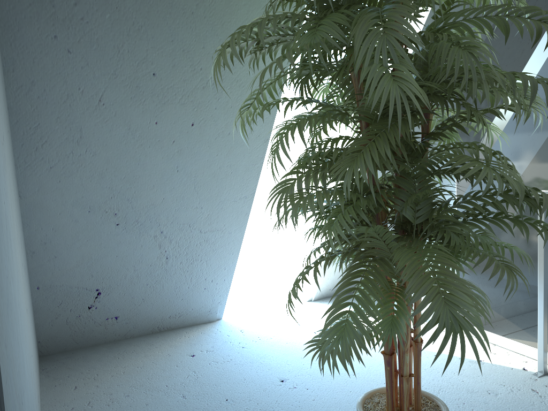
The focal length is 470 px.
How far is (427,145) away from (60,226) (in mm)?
1671

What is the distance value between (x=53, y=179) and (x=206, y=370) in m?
1.21

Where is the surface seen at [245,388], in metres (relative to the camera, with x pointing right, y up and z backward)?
(-0.13, -0.86, -2.23)

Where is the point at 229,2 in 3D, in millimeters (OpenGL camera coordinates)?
(-171, 775, -1815)

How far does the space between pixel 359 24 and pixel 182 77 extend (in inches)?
40.0

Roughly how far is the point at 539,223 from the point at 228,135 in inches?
55.1

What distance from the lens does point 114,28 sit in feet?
5.61

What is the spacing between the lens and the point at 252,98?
1.54 meters

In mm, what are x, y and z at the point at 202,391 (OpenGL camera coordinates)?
(-336, -868, -2216)

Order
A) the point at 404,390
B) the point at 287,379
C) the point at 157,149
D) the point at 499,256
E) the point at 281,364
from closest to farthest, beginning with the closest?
the point at 499,256
the point at 404,390
the point at 157,149
the point at 287,379
the point at 281,364

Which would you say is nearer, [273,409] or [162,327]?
[273,409]

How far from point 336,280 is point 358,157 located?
240 cm

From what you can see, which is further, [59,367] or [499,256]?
[59,367]

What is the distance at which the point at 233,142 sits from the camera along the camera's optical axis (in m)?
2.27

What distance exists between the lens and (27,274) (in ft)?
6.84

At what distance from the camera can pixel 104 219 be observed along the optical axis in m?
2.26

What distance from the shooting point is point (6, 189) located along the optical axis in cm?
118

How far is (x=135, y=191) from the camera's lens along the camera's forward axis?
7.30 feet

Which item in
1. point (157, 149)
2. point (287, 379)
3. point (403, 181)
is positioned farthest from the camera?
point (287, 379)

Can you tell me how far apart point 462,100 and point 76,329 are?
2.38 meters

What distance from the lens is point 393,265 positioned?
4.52 feet

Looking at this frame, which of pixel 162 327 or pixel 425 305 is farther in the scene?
pixel 162 327

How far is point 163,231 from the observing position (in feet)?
8.10
